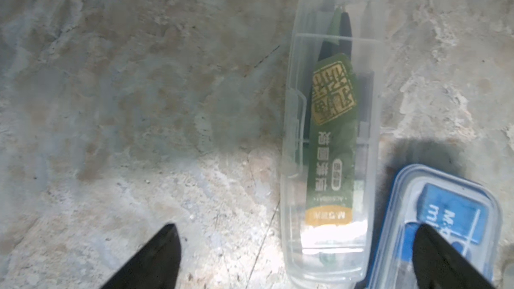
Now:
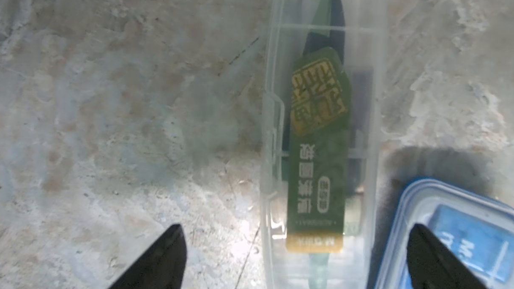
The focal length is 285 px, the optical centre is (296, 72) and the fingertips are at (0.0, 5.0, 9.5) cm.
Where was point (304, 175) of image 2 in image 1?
[321, 157]
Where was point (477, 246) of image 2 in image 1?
[456, 214]
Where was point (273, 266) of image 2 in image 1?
[292, 241]
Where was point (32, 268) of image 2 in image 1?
[60, 256]
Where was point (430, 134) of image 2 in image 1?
[416, 129]
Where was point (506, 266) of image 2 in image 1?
[479, 230]
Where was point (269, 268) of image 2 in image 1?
[287, 245]
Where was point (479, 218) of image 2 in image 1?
[457, 193]
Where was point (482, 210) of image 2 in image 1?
[459, 186]
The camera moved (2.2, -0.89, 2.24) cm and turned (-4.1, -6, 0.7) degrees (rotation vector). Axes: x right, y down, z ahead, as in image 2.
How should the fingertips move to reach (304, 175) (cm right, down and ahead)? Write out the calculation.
Match in image 1: (321, 157)
Lens distortion: small
Without the rotation = (321, 157) rotated by (4.1, 6, -0.7) degrees = (352, 136)
Disparity in x = 352 - 304 = 48 px
Pixels from centre = 352 - 296 = 56 px
Depth = (focal length * move right - pixels from centre * move ahead) / disparity = (285 * 2.2 - 56 * 2.24) / 48 = (627 - 125.44) / 48 = 501.56 / 48 = 10.4 cm
Right of the camera: about 0.3 cm
Down from the camera: about 3.5 cm
Offset = (right, down, depth) - fingertips = (0.3, 3.5, 10.4) - (0.0, 5.0, 9.5) = (0.3, -1.5, 0.9) cm
Between the fingers? no
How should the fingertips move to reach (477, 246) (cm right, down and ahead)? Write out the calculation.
Match in image 1: (456, 214)
Lens distortion: small
Without the rotation = (456, 214) rotated by (4.1, 6, -0.7) degrees = (493, 196)
Disparity in y = 196 - 246 = -50 px
Pixels from centre = 196 - 72 = 124 px
Depth = (focal length * move down - pixels from centre * move ahead) / disparity = (285 * (-0.89) - 124 * 2.24) / (-50) = (-253.65 - 277.76) / (-50) = -531.41 / (-50) = 10.6 cm
Right of the camera: about 6.8 cm
Down from the camera: about 6.1 cm
Offset = (right, down, depth) - fingertips = (6.8, 6.1, 10.6) - (0.0, 5.0, 9.5) = (6.8, 1.1, 1.1) cm
Between the fingers? no
